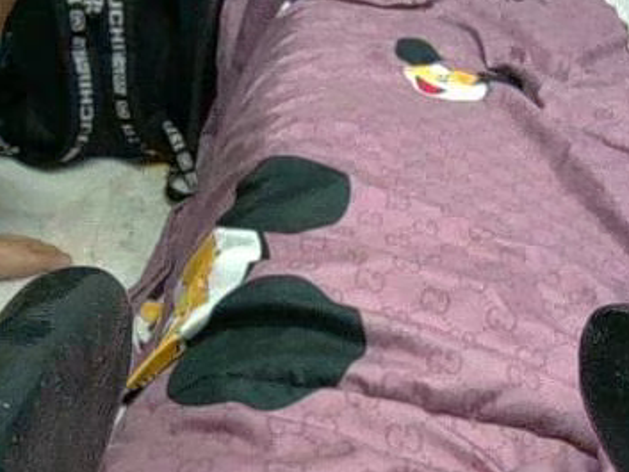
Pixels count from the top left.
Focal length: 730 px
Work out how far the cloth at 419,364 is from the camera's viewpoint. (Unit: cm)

32 centimeters

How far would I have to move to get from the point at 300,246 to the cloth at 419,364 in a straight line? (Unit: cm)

12 centimeters

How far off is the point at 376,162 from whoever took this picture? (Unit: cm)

53 centimeters

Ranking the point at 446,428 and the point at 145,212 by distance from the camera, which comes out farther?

the point at 145,212

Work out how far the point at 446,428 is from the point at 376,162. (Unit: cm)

26 centimeters

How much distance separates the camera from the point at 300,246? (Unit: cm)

41 centimeters

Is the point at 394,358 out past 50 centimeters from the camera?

no

